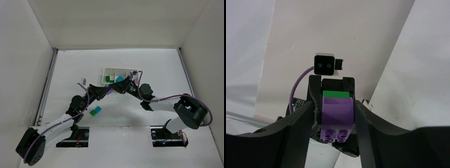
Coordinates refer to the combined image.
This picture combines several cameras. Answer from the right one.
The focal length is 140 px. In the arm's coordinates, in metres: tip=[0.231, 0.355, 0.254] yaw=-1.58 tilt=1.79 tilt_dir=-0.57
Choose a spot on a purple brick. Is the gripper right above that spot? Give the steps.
Purple brick: at (337, 121)
Going straight down, the gripper lands at: (333, 102)
Error right in the picture ≈ -0.012 m (measured parallel to the ground, though from here the point appears right of the landing spot)
Error up in the picture ≈ -0.014 m
Picture right, in the arm's axes = (cos(yaw), sin(yaw)) = (cos(-1.58), sin(-1.58)) = (-0.009, -1.000)
Picture up, in the arm's axes = (-sin(yaw), cos(yaw)) = (1.000, -0.009)
Move = error right · picture right + error up · picture up = -0.012 · (-0.009, -1.000) + (-0.014) · (1.000, -0.009) = (-0.014, 0.012) m
New position = tip + move = (0.231, 0.355) + (-0.014, 0.012) = (0.217, 0.367) m
Distance to move = √((-0.014)² + 0.012²) = 0.018 m
Lined up (within 0.02 m)? 0.018 < 0.02, so yes
